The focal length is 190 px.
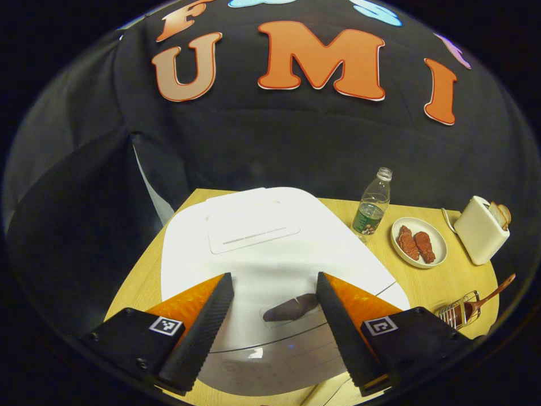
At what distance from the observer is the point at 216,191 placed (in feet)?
2.232

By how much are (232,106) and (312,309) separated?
60.0cm

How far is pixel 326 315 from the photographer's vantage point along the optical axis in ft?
0.345

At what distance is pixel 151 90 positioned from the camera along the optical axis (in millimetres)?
493

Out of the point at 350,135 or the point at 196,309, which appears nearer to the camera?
the point at 196,309

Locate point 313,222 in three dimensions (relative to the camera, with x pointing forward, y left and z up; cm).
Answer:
(22.4, -5.4, -2.7)

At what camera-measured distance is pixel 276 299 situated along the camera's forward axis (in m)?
0.136

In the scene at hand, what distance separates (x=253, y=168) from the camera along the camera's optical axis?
2.086ft

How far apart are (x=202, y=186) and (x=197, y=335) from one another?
781mm

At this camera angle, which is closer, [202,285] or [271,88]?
[202,285]

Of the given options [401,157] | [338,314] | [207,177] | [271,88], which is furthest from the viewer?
[207,177]

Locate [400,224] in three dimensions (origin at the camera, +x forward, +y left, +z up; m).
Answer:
(0.444, -0.391, -0.074)

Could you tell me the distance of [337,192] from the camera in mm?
623

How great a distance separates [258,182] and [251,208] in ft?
1.401

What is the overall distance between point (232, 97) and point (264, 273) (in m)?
0.556

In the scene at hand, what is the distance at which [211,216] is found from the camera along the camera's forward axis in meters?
0.248

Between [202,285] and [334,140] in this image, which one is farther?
[334,140]

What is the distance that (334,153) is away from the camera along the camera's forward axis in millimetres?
528

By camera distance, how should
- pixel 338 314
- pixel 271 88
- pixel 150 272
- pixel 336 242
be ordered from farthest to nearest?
pixel 271 88
pixel 150 272
pixel 336 242
pixel 338 314

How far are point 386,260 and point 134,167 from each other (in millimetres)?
1054

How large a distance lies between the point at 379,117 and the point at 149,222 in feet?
3.777

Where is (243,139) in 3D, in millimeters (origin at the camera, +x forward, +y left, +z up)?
(565, 91, 237)

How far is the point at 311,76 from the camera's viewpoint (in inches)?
14.70
